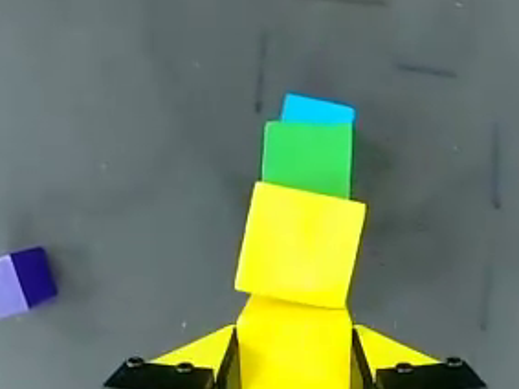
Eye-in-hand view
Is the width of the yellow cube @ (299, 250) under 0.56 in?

No

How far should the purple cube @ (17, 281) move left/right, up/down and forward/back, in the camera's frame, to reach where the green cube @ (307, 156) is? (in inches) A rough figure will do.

6 to the right, 2 up, 1 back

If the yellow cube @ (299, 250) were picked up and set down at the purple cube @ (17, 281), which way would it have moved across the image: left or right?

left

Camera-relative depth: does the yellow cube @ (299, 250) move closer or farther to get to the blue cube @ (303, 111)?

farther

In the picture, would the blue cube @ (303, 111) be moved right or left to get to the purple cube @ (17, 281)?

left

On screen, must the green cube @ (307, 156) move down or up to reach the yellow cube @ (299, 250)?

down

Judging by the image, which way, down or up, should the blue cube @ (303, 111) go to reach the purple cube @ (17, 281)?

down

